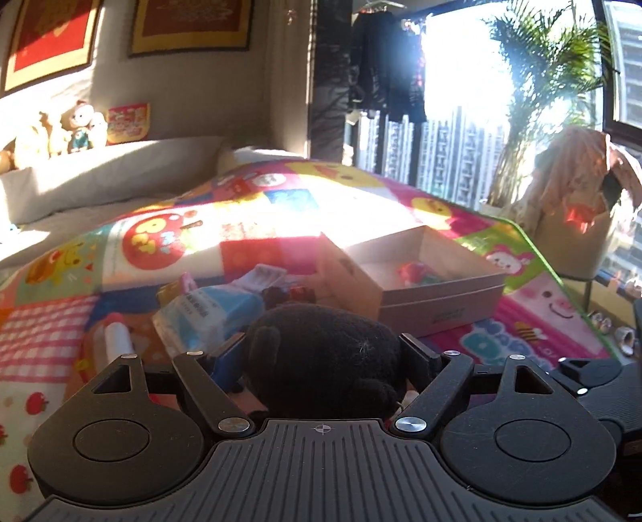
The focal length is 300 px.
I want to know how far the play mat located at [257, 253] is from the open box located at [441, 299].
Looks like 28.6 cm.

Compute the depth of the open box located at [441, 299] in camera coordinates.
Approximately 30.8 cm.

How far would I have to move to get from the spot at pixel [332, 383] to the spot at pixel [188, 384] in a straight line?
I'd say 6.1 cm.

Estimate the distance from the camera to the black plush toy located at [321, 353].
I'd say 11.8 cm.

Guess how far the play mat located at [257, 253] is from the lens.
Somewhere near 46.6 cm.

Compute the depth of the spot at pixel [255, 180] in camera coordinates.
It's roughly 63.1 cm from the lens.

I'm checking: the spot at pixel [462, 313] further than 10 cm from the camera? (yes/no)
yes

